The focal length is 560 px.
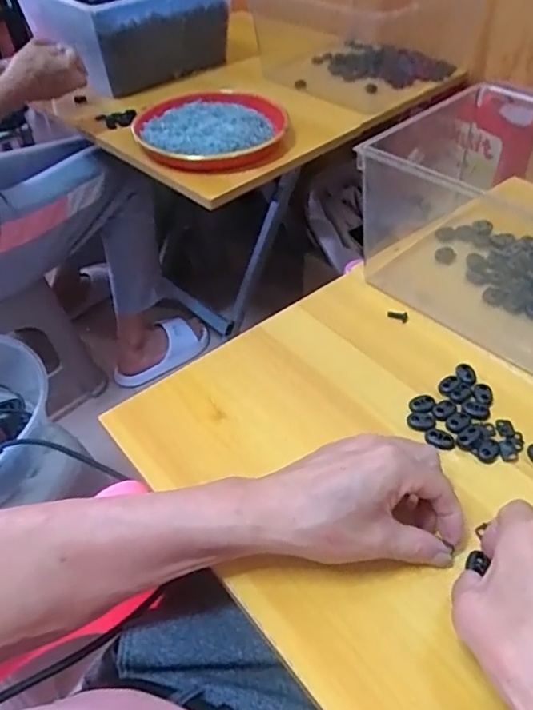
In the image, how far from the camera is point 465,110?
0.94 m

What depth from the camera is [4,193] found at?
889 millimetres

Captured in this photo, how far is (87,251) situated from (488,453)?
1.01 meters

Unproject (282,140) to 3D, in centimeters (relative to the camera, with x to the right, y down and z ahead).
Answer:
(2.2, -30.0, 77.5)

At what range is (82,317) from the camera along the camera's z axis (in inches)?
54.00

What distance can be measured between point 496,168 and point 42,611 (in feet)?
3.31

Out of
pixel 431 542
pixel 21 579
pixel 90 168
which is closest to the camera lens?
pixel 21 579

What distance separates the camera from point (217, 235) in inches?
56.23

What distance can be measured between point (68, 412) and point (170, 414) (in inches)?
29.79

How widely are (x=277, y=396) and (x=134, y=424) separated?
11.8 centimetres

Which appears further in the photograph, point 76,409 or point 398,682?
point 76,409

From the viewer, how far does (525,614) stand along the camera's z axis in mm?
262

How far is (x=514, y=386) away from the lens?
0.47m

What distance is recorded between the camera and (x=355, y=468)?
0.34m

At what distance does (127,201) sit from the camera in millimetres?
1004

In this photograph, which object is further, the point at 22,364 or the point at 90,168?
the point at 90,168

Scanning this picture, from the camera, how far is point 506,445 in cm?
42.6

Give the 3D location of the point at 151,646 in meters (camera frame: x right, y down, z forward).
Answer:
(-0.073, 0.186, 0.355)

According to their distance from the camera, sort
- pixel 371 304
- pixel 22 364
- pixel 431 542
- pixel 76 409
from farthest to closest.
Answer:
pixel 76 409 → pixel 22 364 → pixel 371 304 → pixel 431 542

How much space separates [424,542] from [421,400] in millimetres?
134

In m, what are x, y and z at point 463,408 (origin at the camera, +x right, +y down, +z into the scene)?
(0.159, 0.044, 0.449)

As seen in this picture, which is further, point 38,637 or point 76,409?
point 76,409

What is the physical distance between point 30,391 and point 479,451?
572 millimetres
